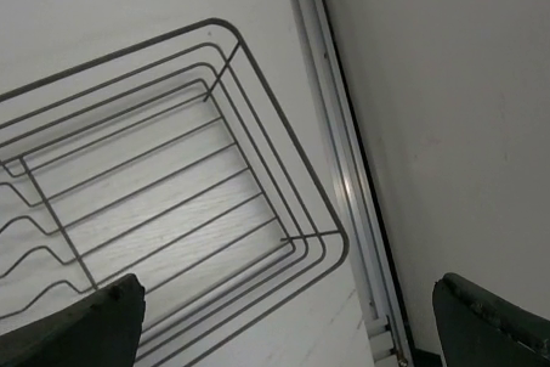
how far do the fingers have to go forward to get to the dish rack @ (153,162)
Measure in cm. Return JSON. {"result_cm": 28.1}
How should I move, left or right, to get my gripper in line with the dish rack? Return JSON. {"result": "left"}
